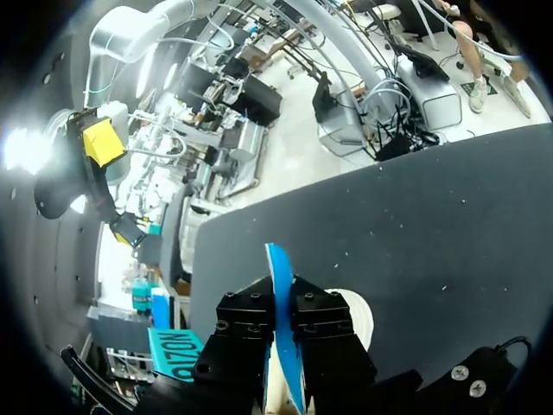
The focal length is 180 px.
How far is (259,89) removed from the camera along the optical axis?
1786 mm

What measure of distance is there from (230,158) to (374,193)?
2.27 meters

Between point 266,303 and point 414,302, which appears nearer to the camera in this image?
point 266,303

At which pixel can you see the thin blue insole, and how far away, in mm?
[278, 268], 109 mm

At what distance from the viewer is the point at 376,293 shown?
0.15m

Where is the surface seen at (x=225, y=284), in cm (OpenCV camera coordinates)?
(-12.9, 15.1, 36.1)

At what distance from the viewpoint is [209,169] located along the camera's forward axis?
302.9cm

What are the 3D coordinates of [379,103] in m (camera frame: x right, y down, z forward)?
(0.500, -0.585, 0.734)

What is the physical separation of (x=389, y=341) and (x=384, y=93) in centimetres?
97.4

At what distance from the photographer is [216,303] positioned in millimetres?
373

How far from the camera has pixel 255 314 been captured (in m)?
0.08

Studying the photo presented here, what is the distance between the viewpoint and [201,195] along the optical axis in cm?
306.6

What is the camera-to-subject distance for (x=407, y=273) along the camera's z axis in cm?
13.2

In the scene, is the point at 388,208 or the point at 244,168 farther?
the point at 244,168

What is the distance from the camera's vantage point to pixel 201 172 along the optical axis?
2951 mm

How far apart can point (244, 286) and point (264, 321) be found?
0.823ft

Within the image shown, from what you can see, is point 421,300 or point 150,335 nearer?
point 421,300

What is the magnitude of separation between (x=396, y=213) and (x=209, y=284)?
44.4 cm
